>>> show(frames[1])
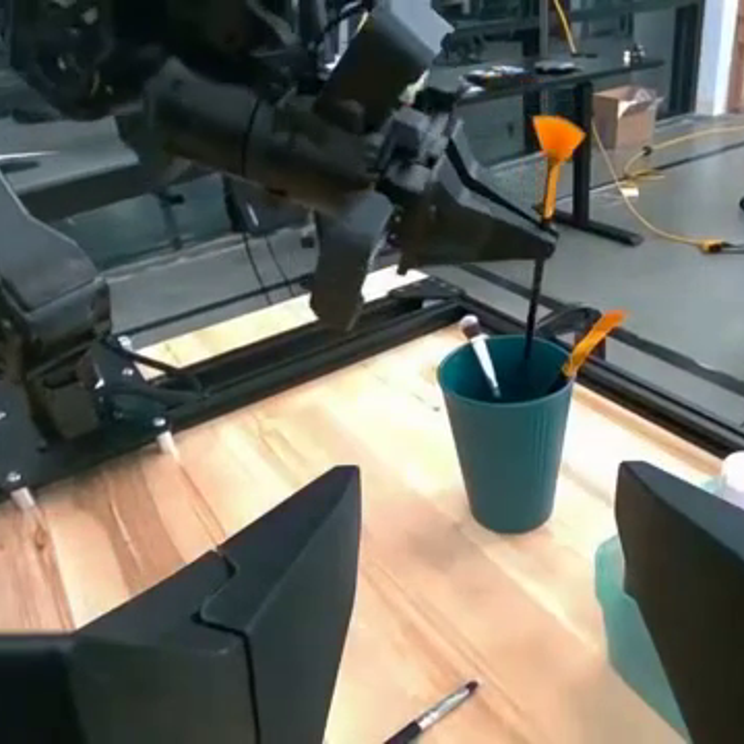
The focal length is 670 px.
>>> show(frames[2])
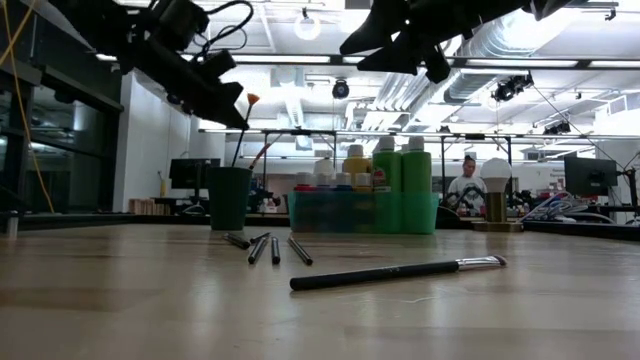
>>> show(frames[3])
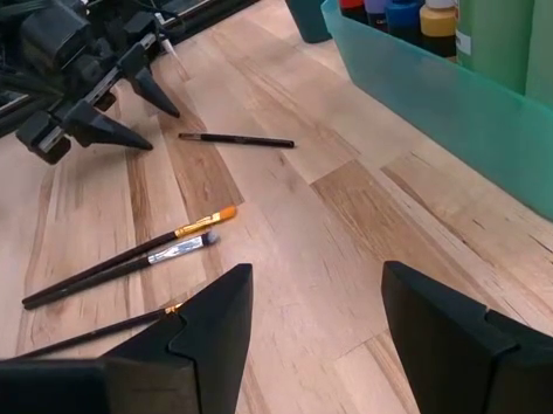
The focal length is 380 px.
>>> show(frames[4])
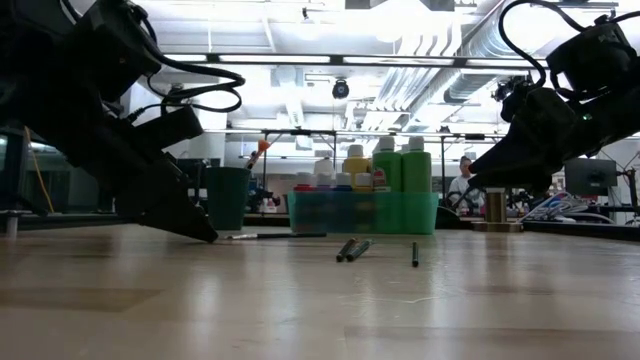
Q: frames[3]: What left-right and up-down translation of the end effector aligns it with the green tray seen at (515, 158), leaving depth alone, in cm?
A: That's 9.9 centimeters right and 1.6 centimeters up.
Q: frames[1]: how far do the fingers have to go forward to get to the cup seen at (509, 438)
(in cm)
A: Estimated 24.7 centimeters.
